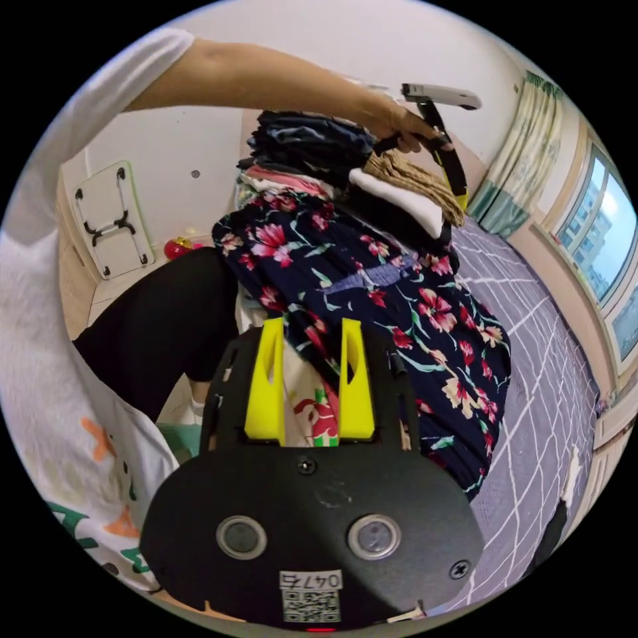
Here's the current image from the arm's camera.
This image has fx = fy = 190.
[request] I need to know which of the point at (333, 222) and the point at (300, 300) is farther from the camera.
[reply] The point at (333, 222).
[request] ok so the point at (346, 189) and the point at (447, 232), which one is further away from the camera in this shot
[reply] The farther one is the point at (346, 189).
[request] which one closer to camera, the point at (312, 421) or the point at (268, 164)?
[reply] I'd say the point at (312, 421).
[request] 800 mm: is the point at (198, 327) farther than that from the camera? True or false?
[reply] false
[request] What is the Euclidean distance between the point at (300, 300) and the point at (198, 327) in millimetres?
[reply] It comes to 259 mm.
